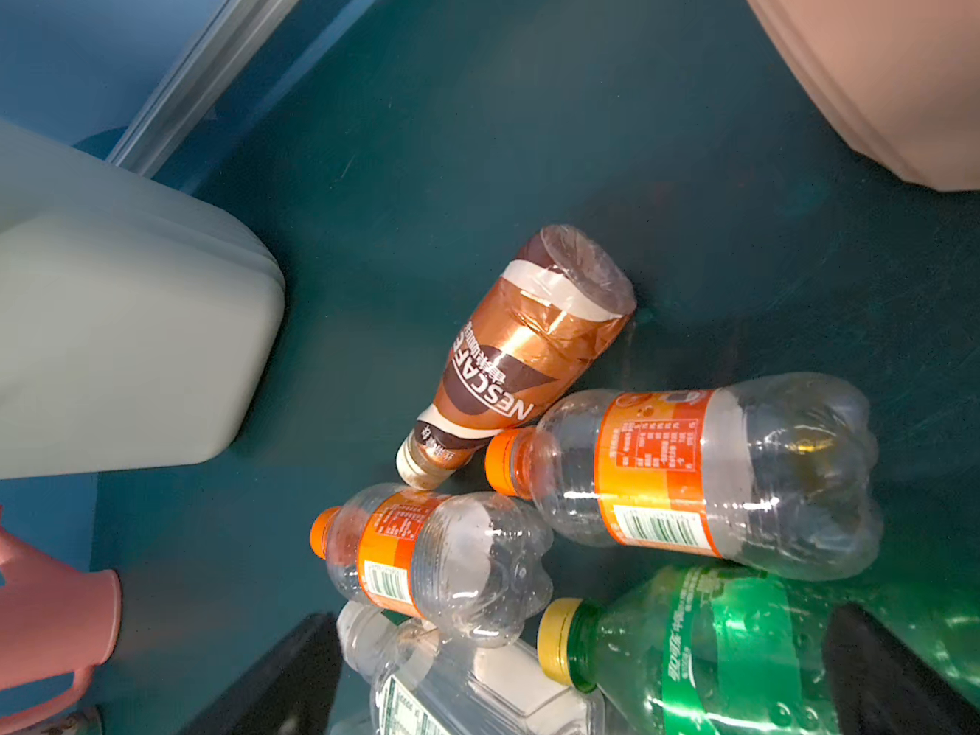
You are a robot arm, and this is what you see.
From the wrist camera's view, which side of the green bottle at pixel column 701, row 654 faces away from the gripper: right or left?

right

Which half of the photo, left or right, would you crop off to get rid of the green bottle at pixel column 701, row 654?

right

